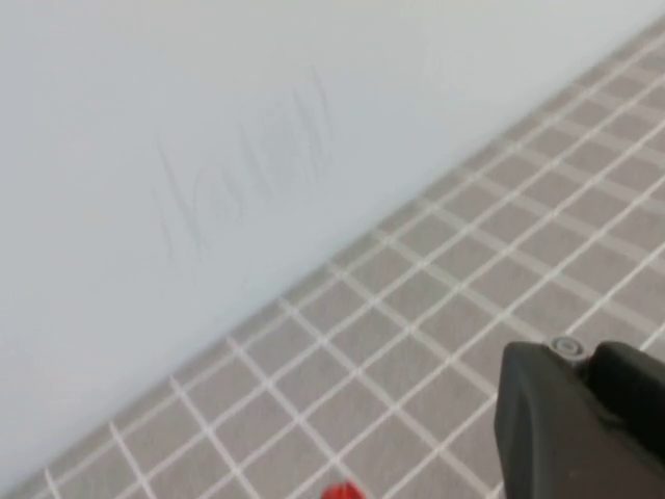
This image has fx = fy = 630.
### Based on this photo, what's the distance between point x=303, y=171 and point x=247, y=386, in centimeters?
Best guess: 15.8 cm.

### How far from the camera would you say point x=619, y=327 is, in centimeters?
Maybe 39.4 cm.

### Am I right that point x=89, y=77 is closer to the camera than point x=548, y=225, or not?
yes

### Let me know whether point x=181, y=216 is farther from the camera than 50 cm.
no

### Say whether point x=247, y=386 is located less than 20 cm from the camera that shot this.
no

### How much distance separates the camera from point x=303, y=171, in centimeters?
The depth is 45.5 cm.

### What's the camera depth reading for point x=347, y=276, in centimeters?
The camera is 49.1 cm from point x=347, y=276.

